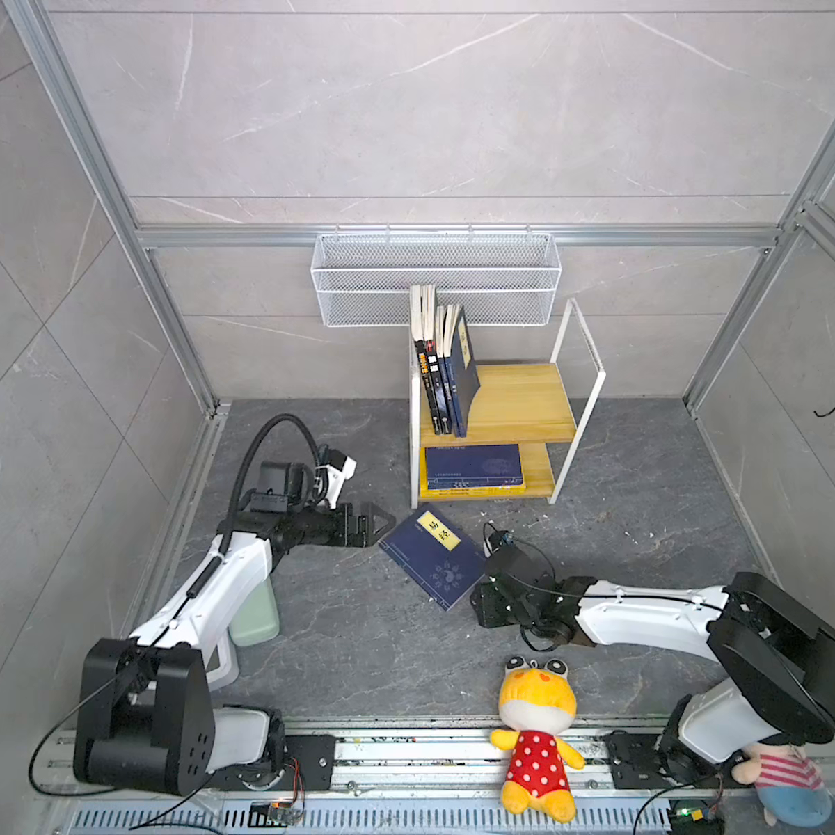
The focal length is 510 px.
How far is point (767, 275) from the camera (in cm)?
99.2
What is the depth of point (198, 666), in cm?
43.3
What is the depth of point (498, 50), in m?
0.734
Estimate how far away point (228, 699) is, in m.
0.808
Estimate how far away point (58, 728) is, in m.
0.381
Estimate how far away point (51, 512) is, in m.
0.760
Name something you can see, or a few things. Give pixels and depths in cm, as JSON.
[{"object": "blue book hidden under Lunyu", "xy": [479, 464], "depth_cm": 99.0}, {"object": "blue book", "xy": [446, 315], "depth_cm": 81.6}, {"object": "black wolf cover book", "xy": [435, 370], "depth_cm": 77.7}, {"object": "white wooden two-tier shelf", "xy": [477, 431], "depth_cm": 89.9}, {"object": "yellow plush toy red dress", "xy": [536, 701], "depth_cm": 73.2}]
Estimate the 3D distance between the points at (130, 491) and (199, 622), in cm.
49.6
